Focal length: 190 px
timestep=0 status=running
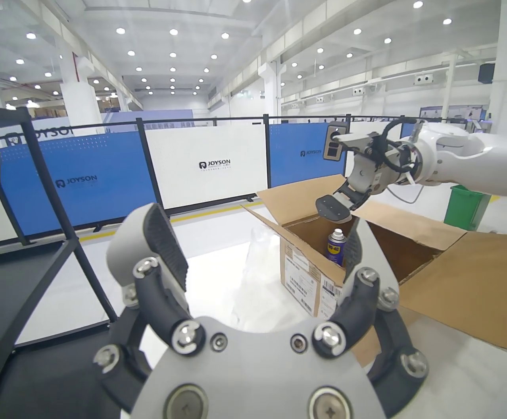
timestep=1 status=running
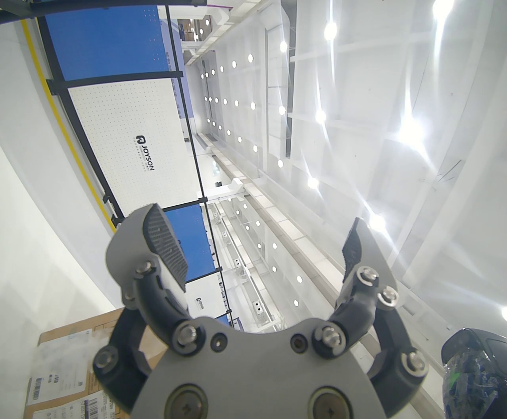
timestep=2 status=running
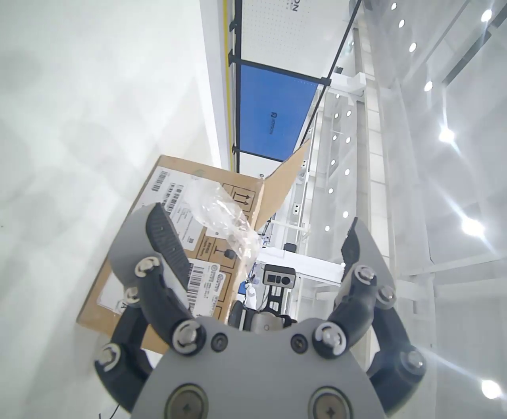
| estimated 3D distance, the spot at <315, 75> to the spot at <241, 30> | 0.9 m |
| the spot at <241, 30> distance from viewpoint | 1.8 m |
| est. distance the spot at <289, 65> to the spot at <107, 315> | 2.5 m |
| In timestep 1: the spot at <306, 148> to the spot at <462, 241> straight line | 3.8 m |
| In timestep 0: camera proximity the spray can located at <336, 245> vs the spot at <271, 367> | the spot at <271, 367> |
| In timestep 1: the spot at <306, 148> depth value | 5.2 m |
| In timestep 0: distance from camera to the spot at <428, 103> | 4.4 m |
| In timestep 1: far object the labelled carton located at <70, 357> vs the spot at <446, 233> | the spot at <446, 233> |
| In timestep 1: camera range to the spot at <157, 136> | 2.0 m |
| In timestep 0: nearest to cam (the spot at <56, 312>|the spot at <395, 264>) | the spot at <395, 264> |
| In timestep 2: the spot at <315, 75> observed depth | 2.0 m |
